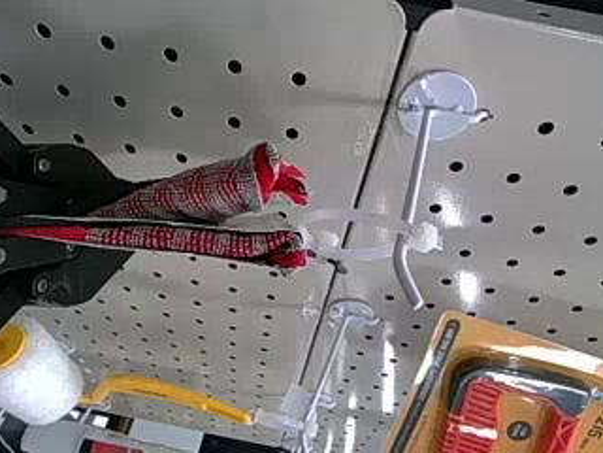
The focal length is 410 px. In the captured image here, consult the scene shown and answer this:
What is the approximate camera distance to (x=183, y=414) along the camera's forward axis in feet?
1.76

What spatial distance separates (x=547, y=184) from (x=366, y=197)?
89 millimetres

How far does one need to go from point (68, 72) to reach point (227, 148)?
0.08 metres

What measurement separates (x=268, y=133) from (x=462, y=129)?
92 millimetres

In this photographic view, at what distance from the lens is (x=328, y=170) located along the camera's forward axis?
0.21 m

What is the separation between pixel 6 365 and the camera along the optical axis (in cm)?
21.1

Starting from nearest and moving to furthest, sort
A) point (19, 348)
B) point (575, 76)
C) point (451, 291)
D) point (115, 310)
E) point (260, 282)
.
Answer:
point (575, 76)
point (19, 348)
point (451, 291)
point (260, 282)
point (115, 310)

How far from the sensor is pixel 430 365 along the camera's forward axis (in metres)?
0.24

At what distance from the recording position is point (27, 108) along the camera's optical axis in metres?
0.21

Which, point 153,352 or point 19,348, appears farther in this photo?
point 153,352

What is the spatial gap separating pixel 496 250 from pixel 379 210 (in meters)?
0.07

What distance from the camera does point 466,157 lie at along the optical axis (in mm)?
196

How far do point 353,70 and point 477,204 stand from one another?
0.324 ft

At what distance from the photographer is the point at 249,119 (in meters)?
0.20

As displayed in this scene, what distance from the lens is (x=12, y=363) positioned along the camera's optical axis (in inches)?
8.36

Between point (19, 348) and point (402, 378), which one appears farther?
point (402, 378)

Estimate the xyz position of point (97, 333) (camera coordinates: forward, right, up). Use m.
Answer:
(0.398, -0.200, -0.104)

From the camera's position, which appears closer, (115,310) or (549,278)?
(549,278)

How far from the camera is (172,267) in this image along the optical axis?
0.30 m

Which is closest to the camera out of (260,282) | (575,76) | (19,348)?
(575,76)

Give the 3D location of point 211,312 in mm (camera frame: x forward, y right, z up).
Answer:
(335, -73, -71)

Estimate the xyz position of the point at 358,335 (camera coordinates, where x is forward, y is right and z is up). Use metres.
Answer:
(0.327, 0.046, -0.087)

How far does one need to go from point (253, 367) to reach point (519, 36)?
350mm
